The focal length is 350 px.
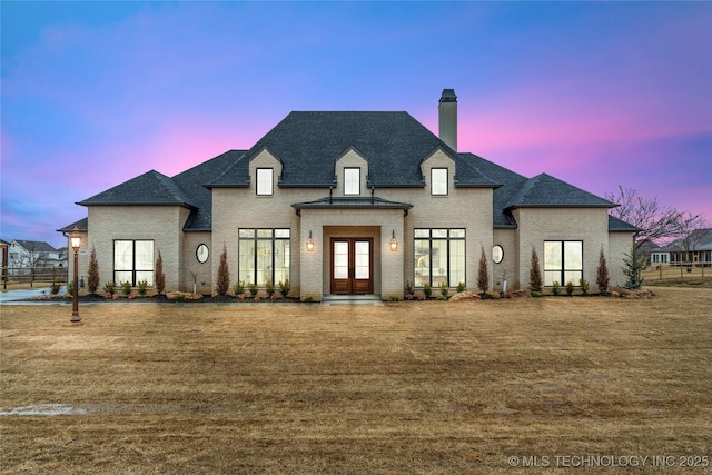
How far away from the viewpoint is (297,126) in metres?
21.1

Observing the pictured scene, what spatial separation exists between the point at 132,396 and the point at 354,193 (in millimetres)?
13537

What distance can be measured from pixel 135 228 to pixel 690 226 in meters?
57.9

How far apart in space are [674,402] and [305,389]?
6.31m

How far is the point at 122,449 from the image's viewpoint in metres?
4.46

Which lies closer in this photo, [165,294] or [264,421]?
[264,421]

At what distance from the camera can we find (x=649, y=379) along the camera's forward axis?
22.3 feet

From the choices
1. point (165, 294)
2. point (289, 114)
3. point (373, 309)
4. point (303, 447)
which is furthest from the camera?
point (289, 114)

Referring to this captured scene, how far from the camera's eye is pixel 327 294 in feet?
57.5

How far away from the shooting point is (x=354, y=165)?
1803 centimetres

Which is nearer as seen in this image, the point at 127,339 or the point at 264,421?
the point at 264,421

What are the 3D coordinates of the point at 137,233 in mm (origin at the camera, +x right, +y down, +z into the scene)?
(-11418, -232, 18125)

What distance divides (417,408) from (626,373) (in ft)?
15.8

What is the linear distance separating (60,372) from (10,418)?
2115mm

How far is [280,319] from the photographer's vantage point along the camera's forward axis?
12234 mm

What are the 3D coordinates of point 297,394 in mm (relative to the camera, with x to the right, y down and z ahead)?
(-1043, 2802, 6199)

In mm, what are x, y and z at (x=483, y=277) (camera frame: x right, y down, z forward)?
(6424, 2020, 17500)

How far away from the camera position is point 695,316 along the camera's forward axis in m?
12.4

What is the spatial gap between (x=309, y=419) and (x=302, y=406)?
50 cm

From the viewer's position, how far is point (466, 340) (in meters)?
9.45

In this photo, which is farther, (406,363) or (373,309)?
(373,309)

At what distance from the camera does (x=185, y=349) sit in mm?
8742

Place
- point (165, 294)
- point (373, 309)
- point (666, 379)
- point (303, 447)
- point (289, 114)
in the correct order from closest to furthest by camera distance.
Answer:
point (303, 447)
point (666, 379)
point (373, 309)
point (165, 294)
point (289, 114)
